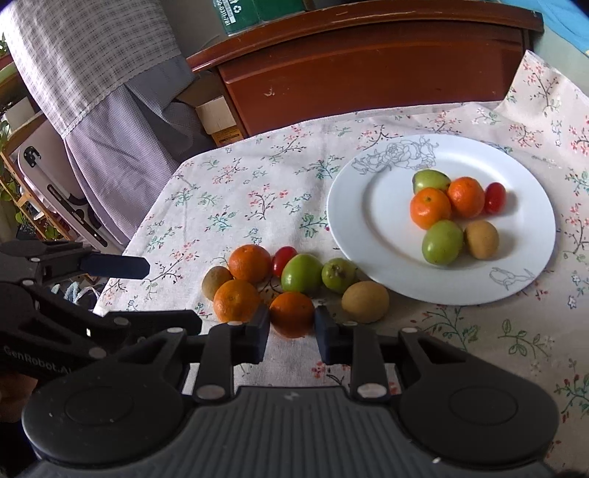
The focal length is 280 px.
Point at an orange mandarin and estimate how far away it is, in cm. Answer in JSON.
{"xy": [292, 313], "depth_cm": 13.8}
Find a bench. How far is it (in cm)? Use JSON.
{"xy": [228, 191], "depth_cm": 33.5}
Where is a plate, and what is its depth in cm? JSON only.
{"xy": [368, 205], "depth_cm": 23.0}
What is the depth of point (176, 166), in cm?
54.2
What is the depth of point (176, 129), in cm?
51.6
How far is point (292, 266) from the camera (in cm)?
18.9
